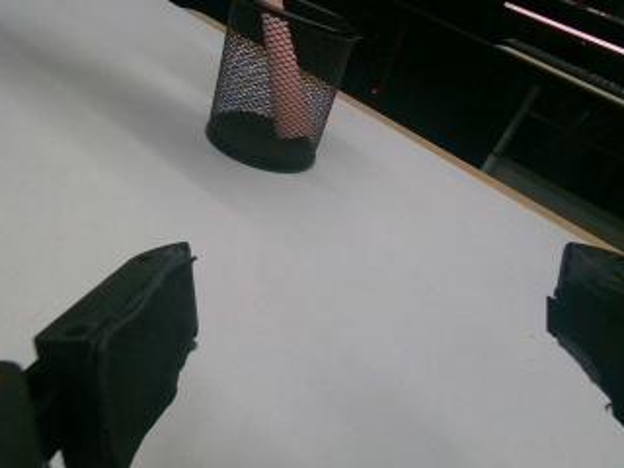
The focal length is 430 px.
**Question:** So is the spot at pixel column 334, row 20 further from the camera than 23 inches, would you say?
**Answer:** no

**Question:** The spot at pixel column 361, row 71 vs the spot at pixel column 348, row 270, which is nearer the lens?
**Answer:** the spot at pixel column 348, row 270

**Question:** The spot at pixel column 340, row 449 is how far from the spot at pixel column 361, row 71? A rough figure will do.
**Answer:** 79 inches

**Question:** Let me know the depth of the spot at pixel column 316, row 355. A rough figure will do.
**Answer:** 7 inches

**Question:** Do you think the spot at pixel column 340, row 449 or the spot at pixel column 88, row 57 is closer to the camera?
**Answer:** the spot at pixel column 340, row 449

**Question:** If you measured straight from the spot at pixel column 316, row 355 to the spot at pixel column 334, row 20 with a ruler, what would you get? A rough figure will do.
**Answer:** 9 inches

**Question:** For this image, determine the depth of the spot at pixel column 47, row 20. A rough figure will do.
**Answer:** 15 inches

